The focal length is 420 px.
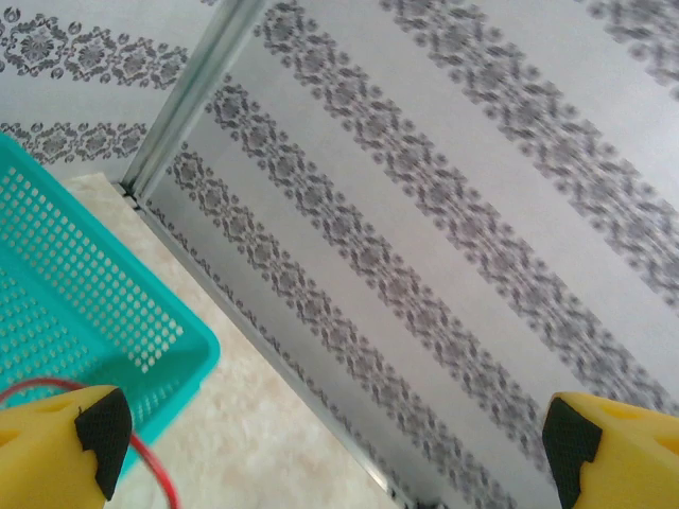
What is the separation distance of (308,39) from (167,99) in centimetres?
22.8

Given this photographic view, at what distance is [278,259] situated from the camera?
658 mm

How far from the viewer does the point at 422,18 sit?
0.480m

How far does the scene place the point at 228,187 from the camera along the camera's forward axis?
65.4 centimetres

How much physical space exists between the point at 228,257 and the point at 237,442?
29.9cm

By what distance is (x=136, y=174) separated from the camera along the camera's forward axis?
0.683 meters

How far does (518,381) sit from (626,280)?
18.9 centimetres

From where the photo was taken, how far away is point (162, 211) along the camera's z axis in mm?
718

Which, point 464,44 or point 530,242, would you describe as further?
point 530,242

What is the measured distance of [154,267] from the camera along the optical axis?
0.596 metres

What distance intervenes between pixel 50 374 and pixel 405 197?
0.450m

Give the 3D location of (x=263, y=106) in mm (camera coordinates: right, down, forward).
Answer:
(-98, -215, 591)

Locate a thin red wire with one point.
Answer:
(159,473)

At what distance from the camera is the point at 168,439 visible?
45.5 cm

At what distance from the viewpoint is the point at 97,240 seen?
0.439 m

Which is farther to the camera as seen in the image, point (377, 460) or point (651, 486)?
point (377, 460)

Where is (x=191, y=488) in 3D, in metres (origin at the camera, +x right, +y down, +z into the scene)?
(-0.149, 0.244, 0.438)

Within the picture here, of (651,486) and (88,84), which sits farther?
(88,84)
